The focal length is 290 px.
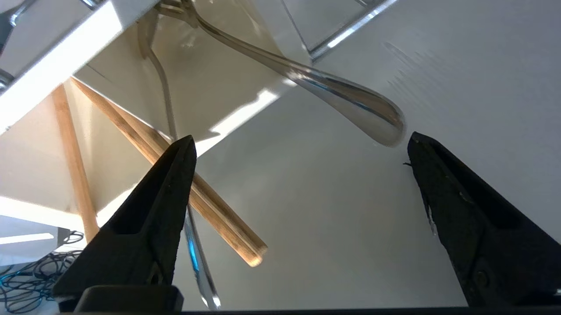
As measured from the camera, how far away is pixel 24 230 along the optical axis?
52.3 cm

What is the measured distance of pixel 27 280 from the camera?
830 mm

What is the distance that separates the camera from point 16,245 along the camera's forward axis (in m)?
0.549

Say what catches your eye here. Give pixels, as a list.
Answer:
- slim spoon handle [200, 260]
- cup [57, 74]
- wooden chopsticks [211, 205]
